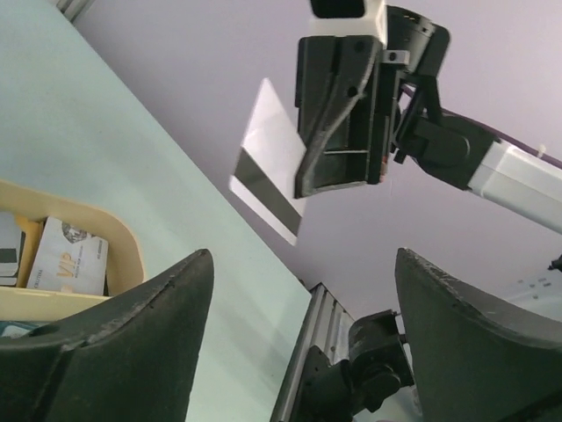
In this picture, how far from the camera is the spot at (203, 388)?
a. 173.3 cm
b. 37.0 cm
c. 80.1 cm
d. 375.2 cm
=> b
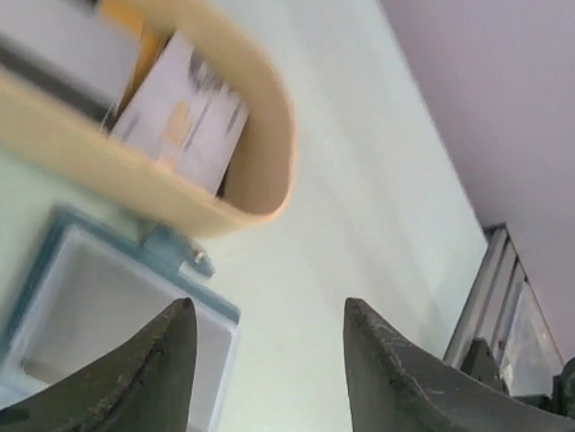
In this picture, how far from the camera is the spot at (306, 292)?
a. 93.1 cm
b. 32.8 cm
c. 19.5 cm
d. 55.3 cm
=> b
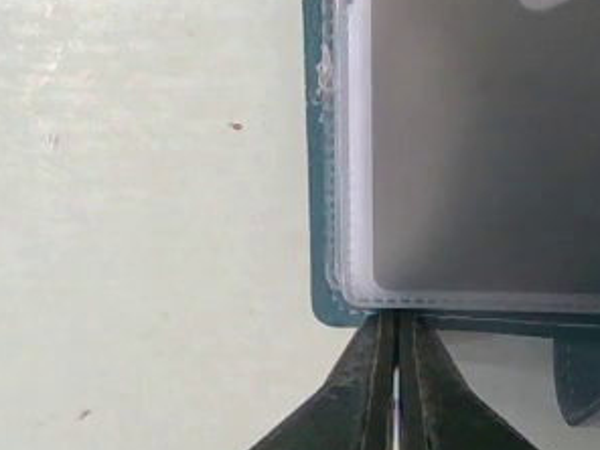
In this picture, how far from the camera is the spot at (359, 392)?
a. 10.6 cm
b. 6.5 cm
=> a
